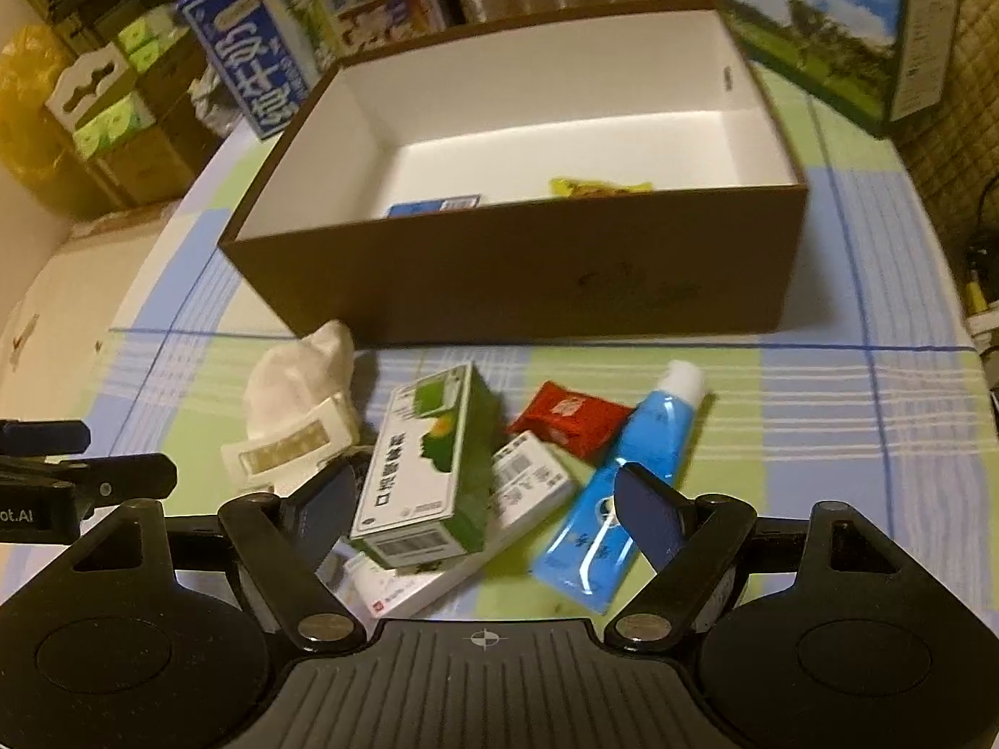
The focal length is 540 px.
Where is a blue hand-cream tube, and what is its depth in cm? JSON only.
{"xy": [587, 557], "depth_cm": 26.0}
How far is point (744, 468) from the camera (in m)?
0.267
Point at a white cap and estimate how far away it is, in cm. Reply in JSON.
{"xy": [684, 382], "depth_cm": 28.0}
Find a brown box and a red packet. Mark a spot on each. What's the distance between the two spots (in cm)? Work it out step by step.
Brown box: pixel (620, 94), depth ≈ 43.7 cm
Red packet: pixel (563, 417), depth ≈ 28.6 cm
Gap across the image ≈ 27.3 cm
Depth gap = 43.7 − 28.6 = 15.1 cm
Total distance = √(gap across the image² + depth gap²) = √(27.3² + 15.1²) = 31.2 cm
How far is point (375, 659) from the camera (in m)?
0.052
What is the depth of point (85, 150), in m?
1.025
